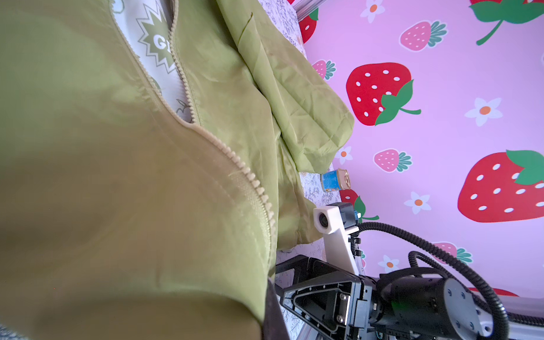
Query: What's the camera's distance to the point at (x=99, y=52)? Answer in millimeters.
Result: 124 mm from the camera.
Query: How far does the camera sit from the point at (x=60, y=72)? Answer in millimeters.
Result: Its depth is about 106 mm.
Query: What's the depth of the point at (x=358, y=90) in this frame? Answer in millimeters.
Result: 666 mm, roughly.
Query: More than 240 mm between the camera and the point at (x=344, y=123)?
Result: yes
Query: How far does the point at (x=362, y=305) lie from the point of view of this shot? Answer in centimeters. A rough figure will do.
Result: The point at (x=362, y=305) sits about 21 cm away.
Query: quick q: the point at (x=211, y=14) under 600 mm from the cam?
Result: yes
